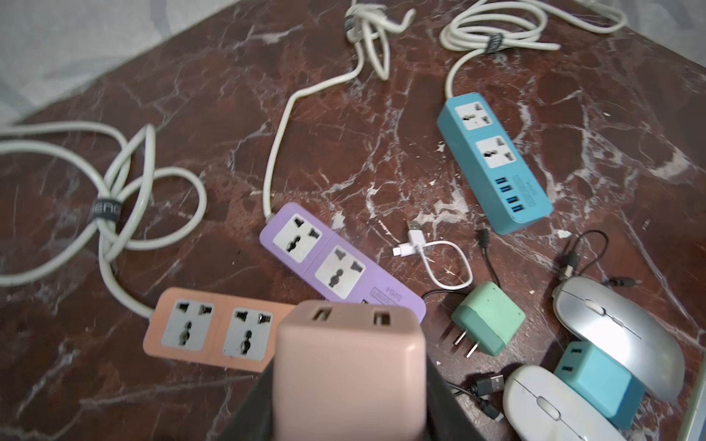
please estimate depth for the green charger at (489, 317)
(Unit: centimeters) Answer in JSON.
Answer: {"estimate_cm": 21}
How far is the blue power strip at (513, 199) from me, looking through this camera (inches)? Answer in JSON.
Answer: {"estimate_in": 10}
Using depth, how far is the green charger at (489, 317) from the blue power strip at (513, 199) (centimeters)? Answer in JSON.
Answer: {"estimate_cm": 12}
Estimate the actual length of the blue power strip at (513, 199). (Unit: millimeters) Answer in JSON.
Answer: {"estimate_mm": 161}
